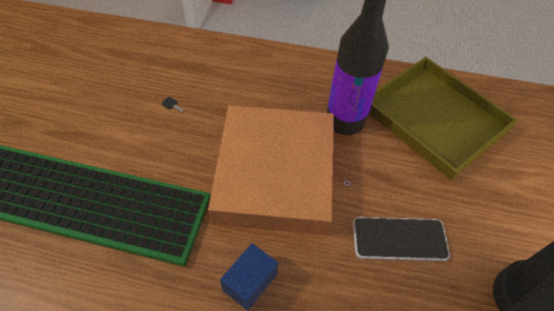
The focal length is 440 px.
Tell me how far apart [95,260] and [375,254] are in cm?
43.5

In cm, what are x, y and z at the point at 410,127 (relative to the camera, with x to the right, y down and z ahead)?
(25.1, -5.2, 83.5)

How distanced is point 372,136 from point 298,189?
21.4 centimetres

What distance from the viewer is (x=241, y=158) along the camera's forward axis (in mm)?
726

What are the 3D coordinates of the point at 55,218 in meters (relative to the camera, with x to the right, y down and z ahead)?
(-0.355, 0.101, 0.690)

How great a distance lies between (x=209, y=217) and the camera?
27.11 inches

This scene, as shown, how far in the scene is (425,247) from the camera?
0.69 m

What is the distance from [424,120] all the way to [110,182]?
0.58 meters

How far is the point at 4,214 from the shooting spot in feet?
2.28

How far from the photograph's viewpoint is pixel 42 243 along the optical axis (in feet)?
2.24

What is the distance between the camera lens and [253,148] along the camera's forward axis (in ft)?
2.42

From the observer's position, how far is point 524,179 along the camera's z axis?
77.9 cm

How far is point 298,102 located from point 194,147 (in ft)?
0.73

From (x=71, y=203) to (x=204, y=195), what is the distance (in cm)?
21.7

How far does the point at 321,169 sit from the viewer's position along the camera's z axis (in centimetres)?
71.8

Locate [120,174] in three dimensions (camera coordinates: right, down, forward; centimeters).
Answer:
(-26.9, 3.3, 74.4)

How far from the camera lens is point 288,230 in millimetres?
704
